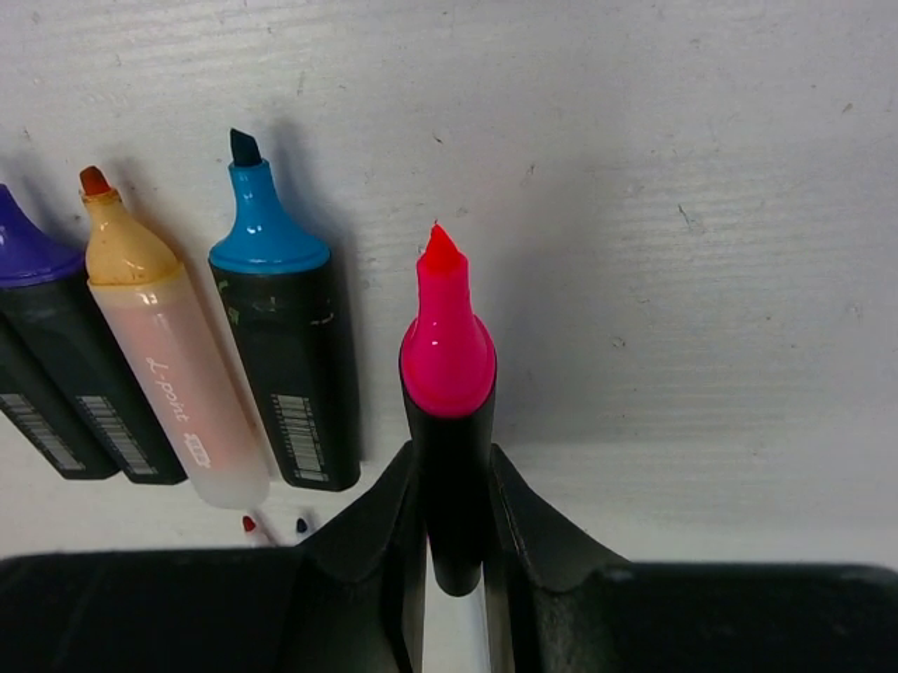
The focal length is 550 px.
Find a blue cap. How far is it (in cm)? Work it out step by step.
Pixel: (263, 244)
Edges: (269, 167), (269, 274)
Span in pixels = 274 - 167 = 107 px
Real span ≈ 2.2 cm
Depth = focal length * real span / span in pixels = 550 * 2.2 / 107 = 11.3 cm
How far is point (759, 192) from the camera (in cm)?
10.9
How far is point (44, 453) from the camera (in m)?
0.169
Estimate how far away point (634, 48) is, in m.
0.099
